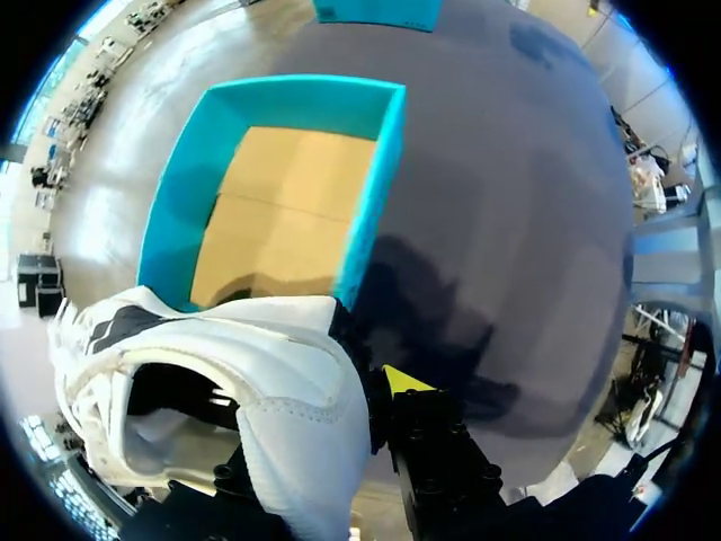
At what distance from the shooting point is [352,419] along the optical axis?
0.068 meters

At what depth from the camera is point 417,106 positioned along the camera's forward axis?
334 millimetres

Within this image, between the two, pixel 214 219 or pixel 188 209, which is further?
pixel 214 219

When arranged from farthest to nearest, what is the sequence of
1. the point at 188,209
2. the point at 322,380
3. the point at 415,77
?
the point at 415,77
the point at 188,209
the point at 322,380

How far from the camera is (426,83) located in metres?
0.332

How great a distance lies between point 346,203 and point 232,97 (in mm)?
261

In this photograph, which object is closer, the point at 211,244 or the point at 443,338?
the point at 443,338

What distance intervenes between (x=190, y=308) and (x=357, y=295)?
296 millimetres

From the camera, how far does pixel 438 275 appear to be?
1.093 feet

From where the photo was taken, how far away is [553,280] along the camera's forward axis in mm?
312

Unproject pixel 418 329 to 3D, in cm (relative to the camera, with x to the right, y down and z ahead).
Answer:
(8.8, 7.9, 33.6)

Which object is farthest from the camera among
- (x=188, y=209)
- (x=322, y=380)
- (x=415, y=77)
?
(x=415, y=77)

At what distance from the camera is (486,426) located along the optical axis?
323mm

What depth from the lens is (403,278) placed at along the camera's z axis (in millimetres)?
338

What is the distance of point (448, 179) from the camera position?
1.086ft

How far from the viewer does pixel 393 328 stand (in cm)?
34.0

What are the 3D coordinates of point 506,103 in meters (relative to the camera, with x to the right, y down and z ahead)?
(0.299, -0.350, 0.316)

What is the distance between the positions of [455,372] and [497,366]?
0.076 meters

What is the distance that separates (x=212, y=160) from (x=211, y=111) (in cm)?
8.9

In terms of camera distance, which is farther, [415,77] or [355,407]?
[415,77]

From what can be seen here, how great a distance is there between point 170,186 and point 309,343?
0.340m

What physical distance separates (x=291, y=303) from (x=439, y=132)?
1.221 feet

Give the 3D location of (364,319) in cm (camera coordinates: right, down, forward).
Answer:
(0.9, 6.3, 34.4)
